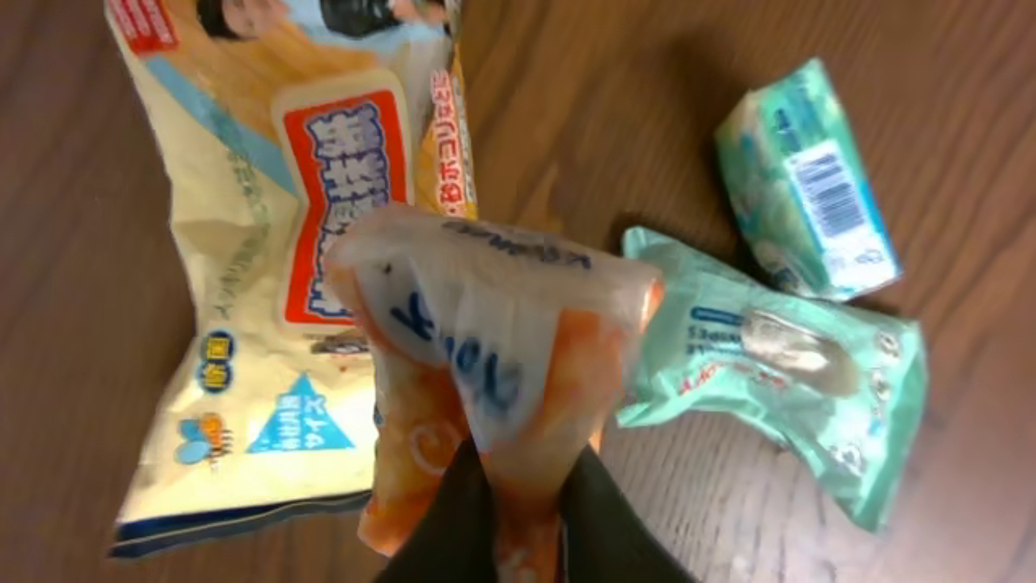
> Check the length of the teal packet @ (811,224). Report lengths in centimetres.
approx. 7.3 cm
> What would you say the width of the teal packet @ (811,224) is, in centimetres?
approx. 4.6 cm
